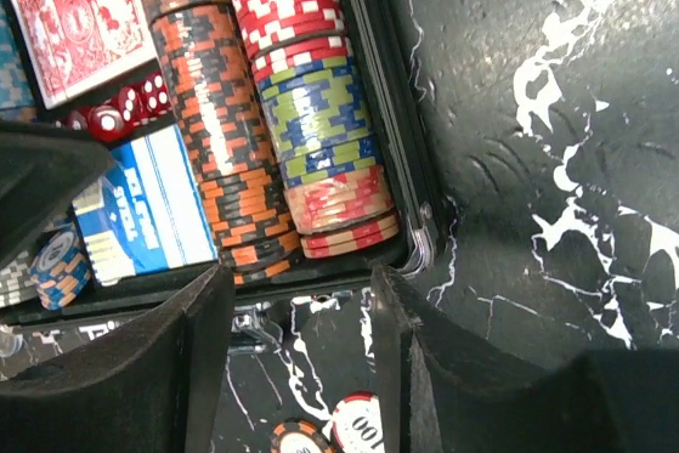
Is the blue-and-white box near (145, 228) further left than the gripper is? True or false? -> True.
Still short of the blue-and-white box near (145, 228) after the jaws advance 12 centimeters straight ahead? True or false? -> False.
